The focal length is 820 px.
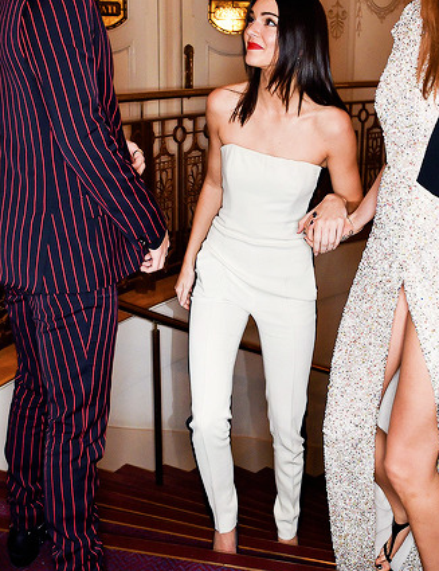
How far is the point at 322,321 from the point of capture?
6984 millimetres

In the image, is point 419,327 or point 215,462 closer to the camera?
point 419,327

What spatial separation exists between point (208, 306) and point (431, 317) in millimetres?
787

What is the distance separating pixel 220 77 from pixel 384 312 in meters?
5.90

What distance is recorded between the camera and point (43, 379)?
1.86m

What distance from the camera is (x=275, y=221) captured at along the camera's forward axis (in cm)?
235

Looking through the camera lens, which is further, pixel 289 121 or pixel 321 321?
pixel 321 321

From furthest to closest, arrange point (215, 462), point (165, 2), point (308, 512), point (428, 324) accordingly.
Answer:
point (165, 2) > point (308, 512) > point (215, 462) > point (428, 324)

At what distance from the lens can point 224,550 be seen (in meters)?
2.39

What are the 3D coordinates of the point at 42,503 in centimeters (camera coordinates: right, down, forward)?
(-47, 57, 219)

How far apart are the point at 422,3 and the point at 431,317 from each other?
63cm

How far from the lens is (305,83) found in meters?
2.34

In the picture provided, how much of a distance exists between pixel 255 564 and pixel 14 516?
0.65m

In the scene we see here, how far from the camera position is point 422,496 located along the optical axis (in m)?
1.76

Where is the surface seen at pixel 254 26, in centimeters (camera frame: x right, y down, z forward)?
(10, -75, 232)

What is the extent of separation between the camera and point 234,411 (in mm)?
5939

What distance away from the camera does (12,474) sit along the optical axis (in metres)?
2.15

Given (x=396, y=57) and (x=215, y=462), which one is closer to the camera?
(x=396, y=57)

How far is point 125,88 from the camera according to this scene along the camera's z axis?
268 inches

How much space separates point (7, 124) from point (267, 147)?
0.89 meters

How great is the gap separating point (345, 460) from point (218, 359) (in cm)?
47

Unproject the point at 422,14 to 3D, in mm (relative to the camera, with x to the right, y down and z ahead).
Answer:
(393, -526, 1552)

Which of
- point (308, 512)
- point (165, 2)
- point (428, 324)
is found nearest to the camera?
point (428, 324)
